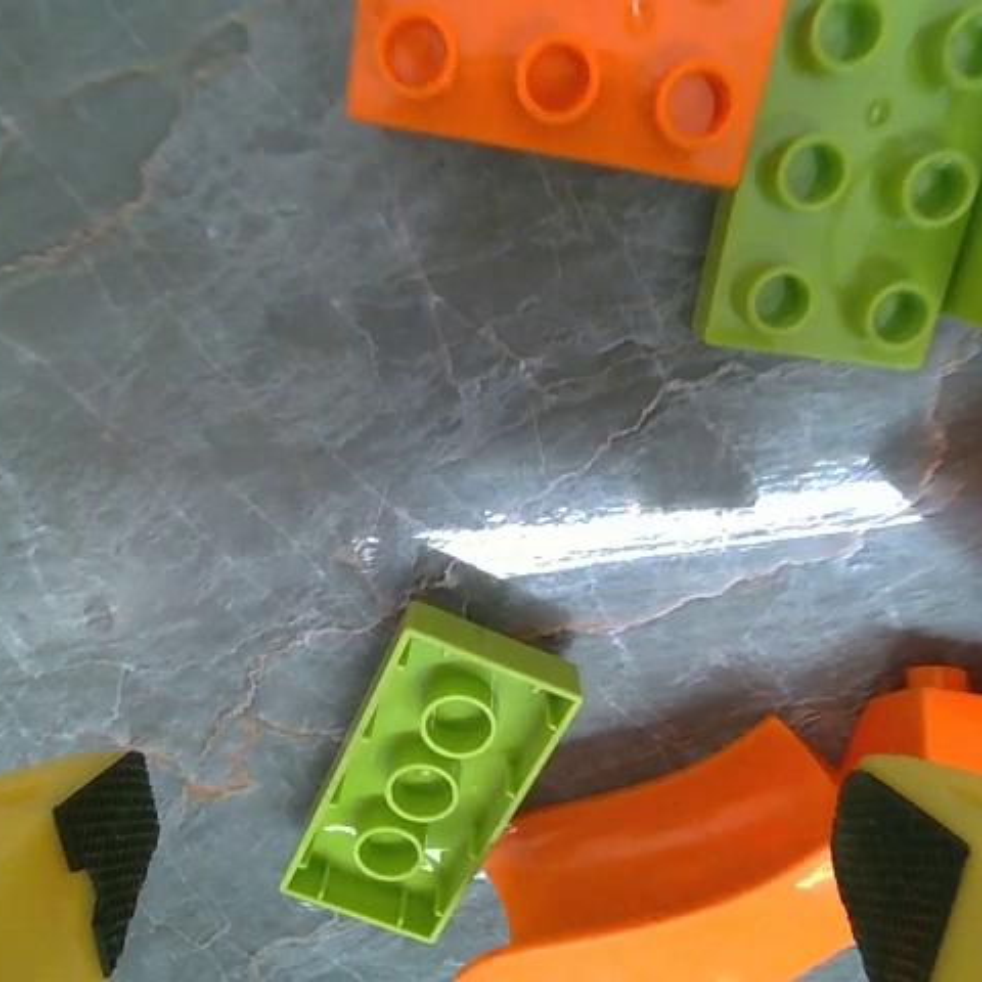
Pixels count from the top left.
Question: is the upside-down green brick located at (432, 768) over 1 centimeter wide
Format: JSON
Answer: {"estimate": true}

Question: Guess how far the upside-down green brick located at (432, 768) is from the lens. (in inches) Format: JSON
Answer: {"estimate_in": 5.4}

